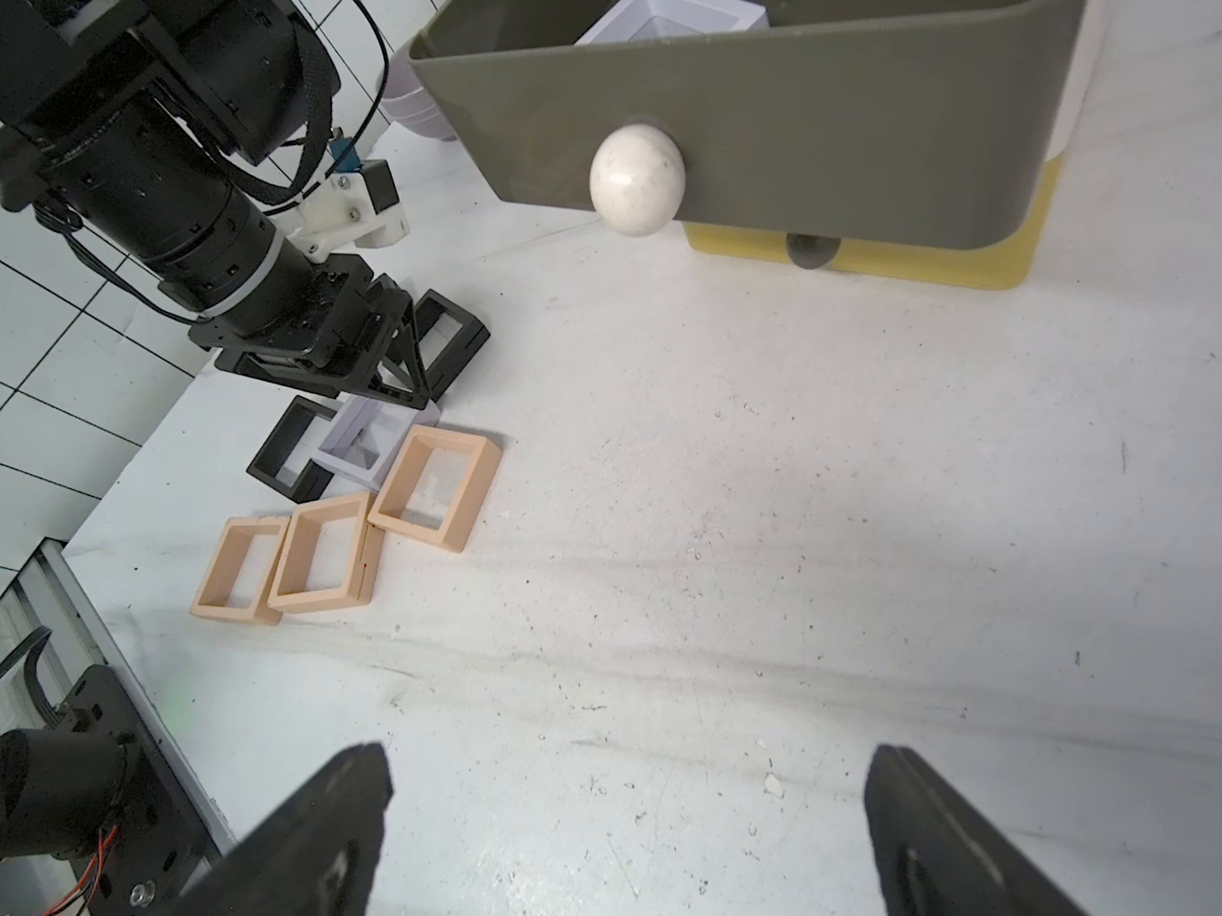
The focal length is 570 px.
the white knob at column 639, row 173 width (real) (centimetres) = 3
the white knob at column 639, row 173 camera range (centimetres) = 16
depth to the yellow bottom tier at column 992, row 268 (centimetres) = 29
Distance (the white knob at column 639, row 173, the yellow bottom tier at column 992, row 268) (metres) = 0.22
